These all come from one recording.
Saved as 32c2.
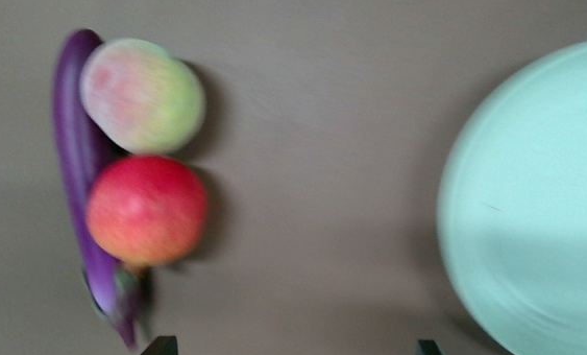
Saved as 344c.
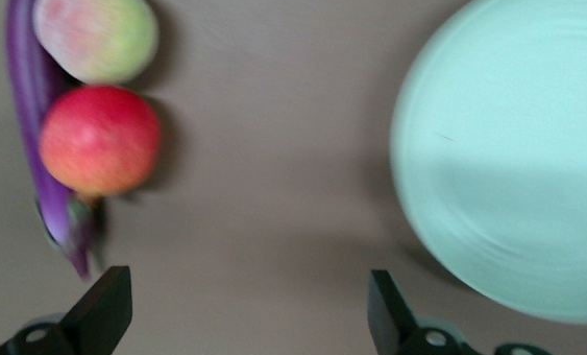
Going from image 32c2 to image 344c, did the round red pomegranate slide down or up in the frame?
up
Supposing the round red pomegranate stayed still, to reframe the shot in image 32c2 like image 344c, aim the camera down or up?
down
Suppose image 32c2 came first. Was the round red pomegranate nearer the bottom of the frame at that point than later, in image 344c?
yes
